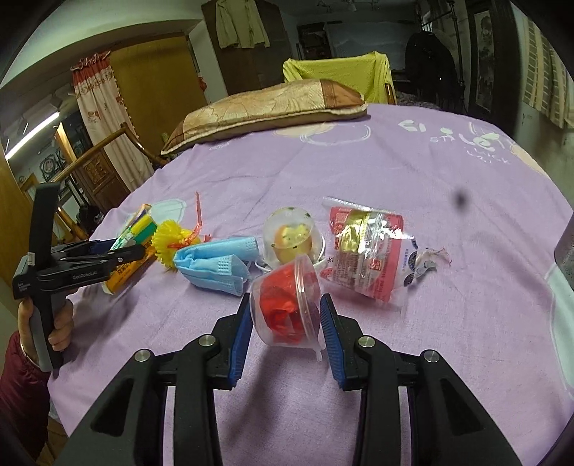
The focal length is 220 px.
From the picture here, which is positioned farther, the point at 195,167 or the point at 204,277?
the point at 195,167

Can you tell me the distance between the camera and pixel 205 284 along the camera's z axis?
179mm

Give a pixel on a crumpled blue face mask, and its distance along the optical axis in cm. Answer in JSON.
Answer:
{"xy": [215, 264], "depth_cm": 16.7}

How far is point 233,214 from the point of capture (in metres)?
0.271

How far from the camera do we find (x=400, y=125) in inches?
15.79

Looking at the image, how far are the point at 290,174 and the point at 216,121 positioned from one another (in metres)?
0.367

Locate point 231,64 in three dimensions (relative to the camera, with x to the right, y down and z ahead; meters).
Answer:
(-0.599, -1.905, 1.699)

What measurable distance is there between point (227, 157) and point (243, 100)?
231mm

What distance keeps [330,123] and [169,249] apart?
1.528 feet

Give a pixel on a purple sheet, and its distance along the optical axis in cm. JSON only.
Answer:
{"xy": [359, 172], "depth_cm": 28.1}

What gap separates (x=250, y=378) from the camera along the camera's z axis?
0.129 metres

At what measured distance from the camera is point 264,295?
0.372 ft

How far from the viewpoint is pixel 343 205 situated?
23.5 centimetres

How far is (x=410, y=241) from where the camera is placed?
4.66 inches

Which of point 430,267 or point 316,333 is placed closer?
point 316,333

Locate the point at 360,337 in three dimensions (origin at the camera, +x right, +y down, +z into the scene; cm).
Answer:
(2.8, 3.6, 7.7)

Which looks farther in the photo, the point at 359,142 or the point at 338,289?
the point at 359,142

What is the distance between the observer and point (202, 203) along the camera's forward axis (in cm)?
31.0

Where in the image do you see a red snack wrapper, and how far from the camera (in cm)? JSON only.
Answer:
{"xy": [366, 247], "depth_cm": 12.9}

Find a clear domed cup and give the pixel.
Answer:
[292,235]

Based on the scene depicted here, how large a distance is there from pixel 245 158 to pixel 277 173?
11.6 cm

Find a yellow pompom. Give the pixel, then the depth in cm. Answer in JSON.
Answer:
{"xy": [169, 242], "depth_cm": 19.3}
